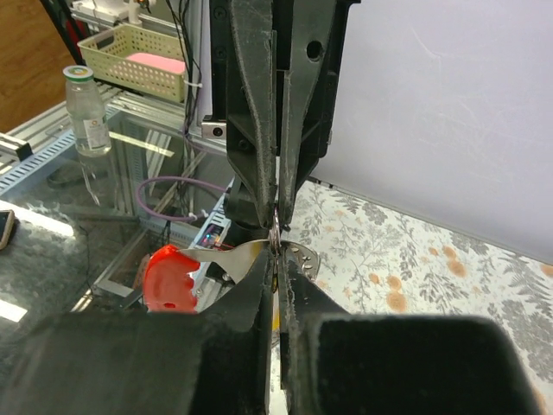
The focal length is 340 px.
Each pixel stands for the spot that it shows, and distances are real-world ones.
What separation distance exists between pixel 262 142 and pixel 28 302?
49.3cm

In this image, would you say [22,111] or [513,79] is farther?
[22,111]

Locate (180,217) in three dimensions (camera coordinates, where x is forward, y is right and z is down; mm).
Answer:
(631, -185, 11)

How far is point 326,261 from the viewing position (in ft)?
2.045

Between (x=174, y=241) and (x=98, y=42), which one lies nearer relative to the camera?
(x=174, y=241)

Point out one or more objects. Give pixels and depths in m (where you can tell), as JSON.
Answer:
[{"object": "bottle", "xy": [86, 107], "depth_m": 0.618}, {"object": "dimpled metal blade", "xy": [300, 256]}, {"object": "basket", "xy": [133, 48], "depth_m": 1.054}]

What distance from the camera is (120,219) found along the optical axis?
59.6 cm

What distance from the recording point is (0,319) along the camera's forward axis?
44.0cm

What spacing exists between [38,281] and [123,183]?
23.6 cm

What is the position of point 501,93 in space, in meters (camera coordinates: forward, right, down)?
(0.620, 0.412, -0.218)

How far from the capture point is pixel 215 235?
61.5 cm

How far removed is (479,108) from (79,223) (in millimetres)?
762

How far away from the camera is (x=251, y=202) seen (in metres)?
0.494

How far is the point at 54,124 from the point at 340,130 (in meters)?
0.634

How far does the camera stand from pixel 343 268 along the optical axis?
62.0 cm

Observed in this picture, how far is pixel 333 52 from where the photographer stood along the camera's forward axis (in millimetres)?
186

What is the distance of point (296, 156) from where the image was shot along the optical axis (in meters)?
0.145

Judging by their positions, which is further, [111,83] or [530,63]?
[111,83]
